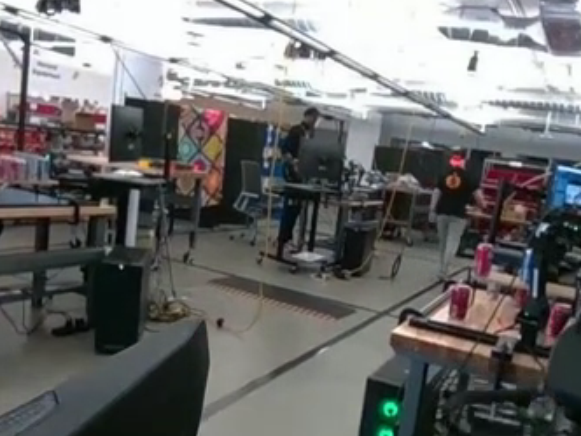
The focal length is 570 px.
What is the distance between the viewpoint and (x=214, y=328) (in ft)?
13.87

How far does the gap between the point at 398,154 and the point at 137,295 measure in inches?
129.38

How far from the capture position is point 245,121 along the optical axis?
6181 mm

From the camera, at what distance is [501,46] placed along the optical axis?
5386mm

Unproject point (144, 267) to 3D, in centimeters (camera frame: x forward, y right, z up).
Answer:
(369.0, -91.3, -31.4)

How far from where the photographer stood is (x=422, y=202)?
599.9cm

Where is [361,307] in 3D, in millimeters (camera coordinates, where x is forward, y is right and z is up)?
(5149, 657, -822)

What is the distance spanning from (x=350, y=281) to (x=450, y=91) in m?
2.23

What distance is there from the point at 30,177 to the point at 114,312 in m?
1.01

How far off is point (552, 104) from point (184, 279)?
155.27 inches

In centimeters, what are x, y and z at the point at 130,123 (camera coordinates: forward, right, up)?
(494.1, -132.0, 78.2)

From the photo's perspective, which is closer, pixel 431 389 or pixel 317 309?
pixel 431 389

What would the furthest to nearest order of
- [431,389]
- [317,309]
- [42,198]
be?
[317,309], [42,198], [431,389]

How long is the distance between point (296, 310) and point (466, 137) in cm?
260.2

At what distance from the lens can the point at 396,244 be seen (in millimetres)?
6667

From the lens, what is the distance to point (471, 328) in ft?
6.21

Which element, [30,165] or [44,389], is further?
[30,165]

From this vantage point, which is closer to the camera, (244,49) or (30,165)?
(30,165)

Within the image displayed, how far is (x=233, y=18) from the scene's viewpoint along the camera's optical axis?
5916mm

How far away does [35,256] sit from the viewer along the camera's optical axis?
12.020 feet

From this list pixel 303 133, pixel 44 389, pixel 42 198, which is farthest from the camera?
pixel 303 133

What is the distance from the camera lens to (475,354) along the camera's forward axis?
5.562 feet

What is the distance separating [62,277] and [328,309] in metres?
2.16
